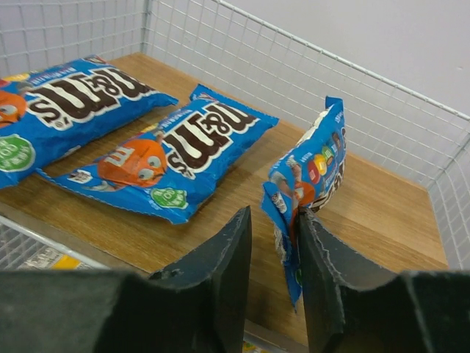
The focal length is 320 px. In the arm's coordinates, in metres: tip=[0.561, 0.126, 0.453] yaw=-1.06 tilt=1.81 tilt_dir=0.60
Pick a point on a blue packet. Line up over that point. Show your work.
Blue packet: pixel (40, 112)
Going straight down, the gripper lands at: (274, 213)
Error right in the picture: about -0.112 m
Error up in the picture: about 0.021 m
Picture right, in the arm's axes = (cos(yaw), sin(yaw)) = (cos(-1.06), sin(-1.06)) = (0.489, -0.872)
Picture up, in the arm's axes = (-sin(yaw), cos(yaw)) = (0.872, 0.489)
Move = error right * picture right + error up * picture up = -0.112 * (0.489, -0.872) + 0.021 * (0.872, 0.489) = (-0.036, 0.108) m
New position = tip + move = (0.561, 0.126) + (-0.036, 0.108) = (0.525, 0.234) m
Distance to move = sqrt((-0.036)^2 + 0.108^2) = 0.114 m
Lined up before moving (within 0.02 m)? 0.114 >= 0.02, so no
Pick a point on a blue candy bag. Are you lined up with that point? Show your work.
Blue candy bag: pixel (156, 176)
Going straight down, the gripper lands at: (274, 213)
Error right in the picture: about -0.056 m
Error up in the picture: about 0.007 m
Picture right, in the arm's axes = (cos(yaw), sin(yaw)) = (cos(-1.06), sin(-1.06)) = (0.489, -0.872)
Picture up, in the arm's axes = (-sin(yaw), cos(yaw)) = (0.872, 0.489)
Move = error right * picture right + error up * picture up = -0.056 * (0.489, -0.872) + 0.007 * (0.872, 0.489) = (-0.021, 0.052) m
New position = tip + move = (0.561, 0.126) + (-0.021, 0.052) = (0.540, 0.178) m
Distance to move = sqrt((-0.021)^2 + 0.052^2) = 0.056 m
Lined up (within 0.02 m)? 0.056 >= 0.02, so no
